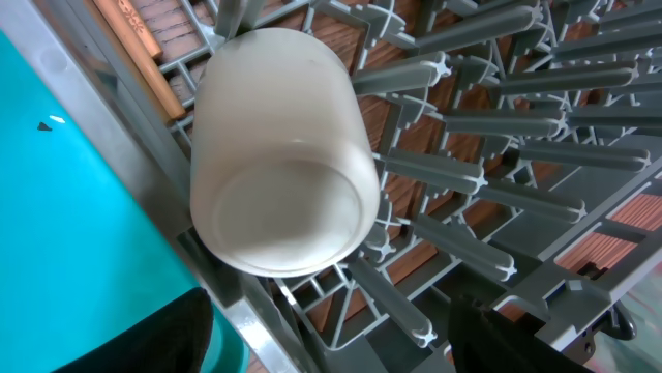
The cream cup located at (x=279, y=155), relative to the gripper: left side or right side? left
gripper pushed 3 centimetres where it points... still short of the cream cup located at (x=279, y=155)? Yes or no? no
